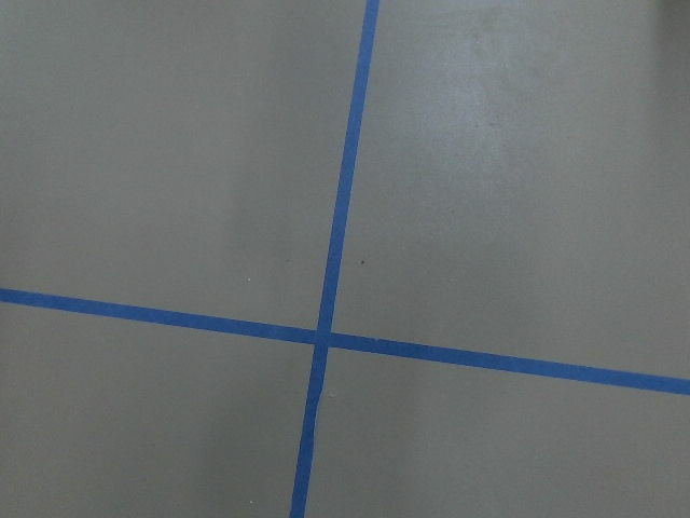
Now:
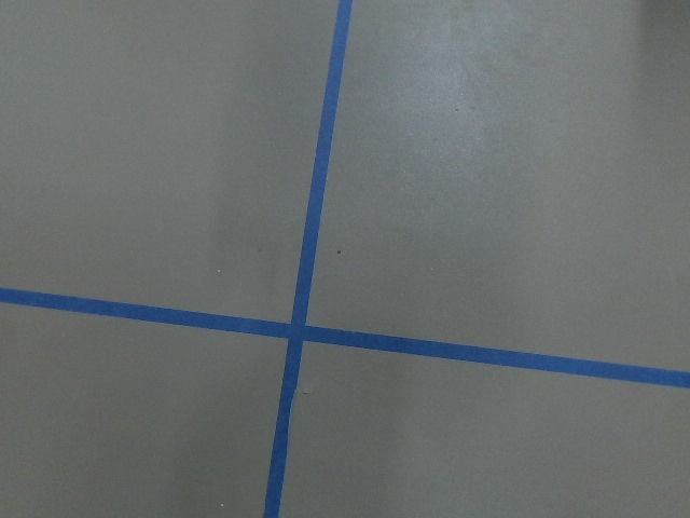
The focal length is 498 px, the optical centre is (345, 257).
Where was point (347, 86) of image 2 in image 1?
[371, 104]
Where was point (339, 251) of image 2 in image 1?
[362, 262]
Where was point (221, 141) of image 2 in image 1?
[251, 156]
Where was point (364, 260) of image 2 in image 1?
[387, 270]
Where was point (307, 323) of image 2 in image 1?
[332, 330]
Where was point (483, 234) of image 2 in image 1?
[501, 246]
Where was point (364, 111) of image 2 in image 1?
[387, 128]
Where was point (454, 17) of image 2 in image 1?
[474, 37]
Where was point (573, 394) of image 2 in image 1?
[588, 401]
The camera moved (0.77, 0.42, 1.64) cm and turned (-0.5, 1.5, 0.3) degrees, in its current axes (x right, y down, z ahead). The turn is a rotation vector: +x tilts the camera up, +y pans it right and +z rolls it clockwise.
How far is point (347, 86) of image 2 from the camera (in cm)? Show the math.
Same point in image 1: (371, 104)
Lens distortion: small
Without the rotation = (371, 104) rotated by (0.5, -1.5, -0.3) degrees = (357, 99)
Parallax in y = 99 - 86 = 13 px
Pixels from centre = 99 - 257 = -158 px
Depth = (focal length * move down - pixels from centre * move ahead) / parallax = (498 * 0.42 - (-158) * 1.64) / 13 = (209.16 - (-259.12)) / 13 = 468.28 / 13 = 36.0 cm
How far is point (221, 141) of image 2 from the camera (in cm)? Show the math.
Same point in image 1: (251, 156)
Lens distortion: small
Without the rotation = (251, 156) rotated by (0.5, -1.5, -0.3) degrees = (237, 151)
Parallax in x = 237 - 221 = 16 px
Pixels from centre = 237 - 345 = -108 px
Depth = (focal length * move right - pixels from centre * move ahead) / parallax = (498 * 0.77 - (-108) * 1.64) / 16 = (383.46 - (-177.12)) / 16 = 560.58 / 16 = 35.0 cm
